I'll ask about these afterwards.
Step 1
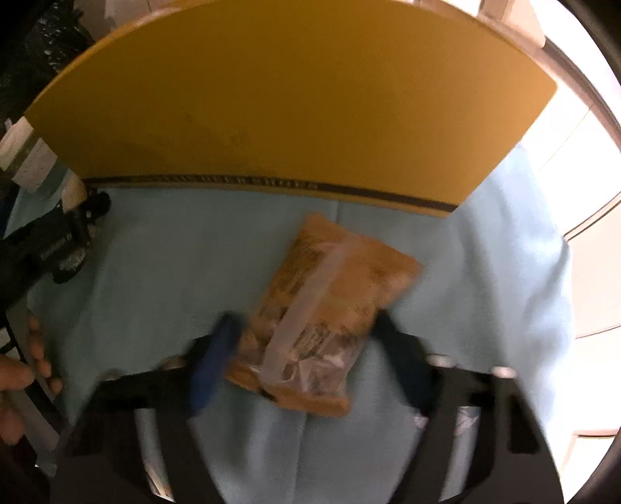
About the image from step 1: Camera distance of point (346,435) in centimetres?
The depth is 9.8 cm.
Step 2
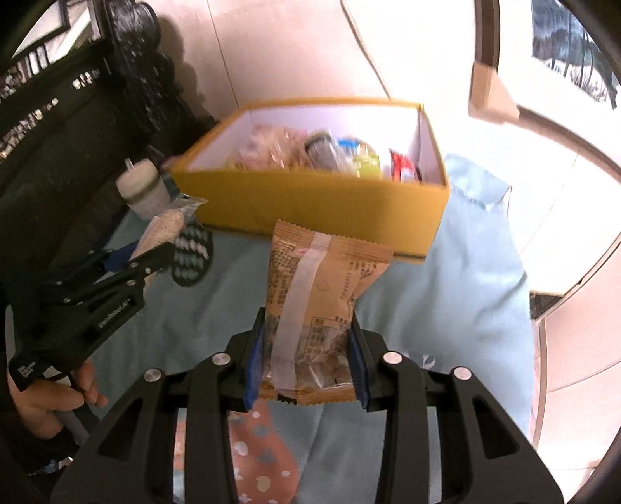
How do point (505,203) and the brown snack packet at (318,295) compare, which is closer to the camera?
Pretty sure it's the brown snack packet at (318,295).
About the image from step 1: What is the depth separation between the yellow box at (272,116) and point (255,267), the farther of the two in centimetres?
That's about 2.5 cm.
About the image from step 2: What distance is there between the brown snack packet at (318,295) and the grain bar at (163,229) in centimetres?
16.9 cm
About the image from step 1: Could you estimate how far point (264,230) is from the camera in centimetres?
13.6 cm, roughly.
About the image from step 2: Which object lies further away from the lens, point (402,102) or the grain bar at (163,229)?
My answer is point (402,102).
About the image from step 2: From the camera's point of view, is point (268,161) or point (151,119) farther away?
Farther: point (151,119)
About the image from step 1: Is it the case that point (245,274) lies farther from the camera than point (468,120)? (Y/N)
Y
